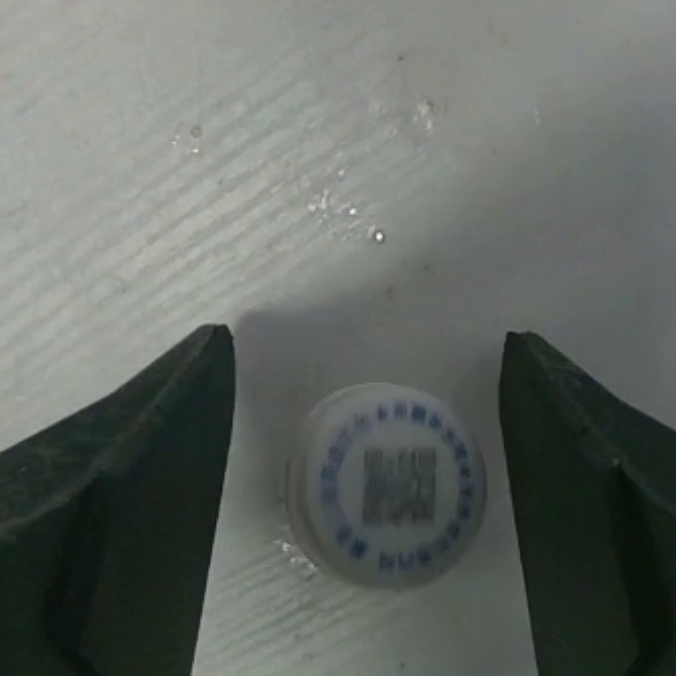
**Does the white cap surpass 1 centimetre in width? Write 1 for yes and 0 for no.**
1

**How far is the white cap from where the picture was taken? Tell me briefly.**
Its depth is about 14.6 centimetres.

